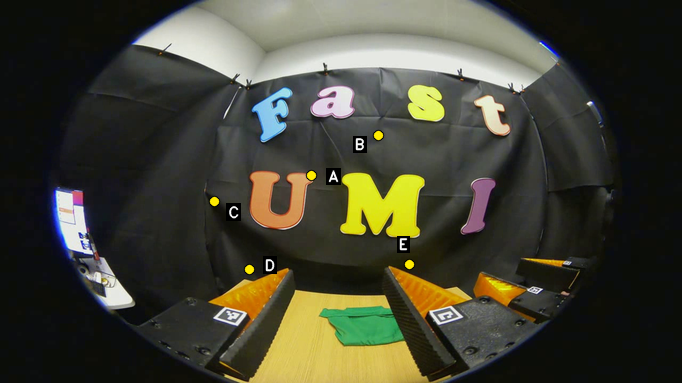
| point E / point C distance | 1015 millimetres |
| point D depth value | 695 millimetres |
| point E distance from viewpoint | 614 millimetres |
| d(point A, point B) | 333 millimetres |
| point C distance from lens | 721 millimetres |
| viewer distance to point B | 644 millimetres |
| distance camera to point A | 673 millimetres |
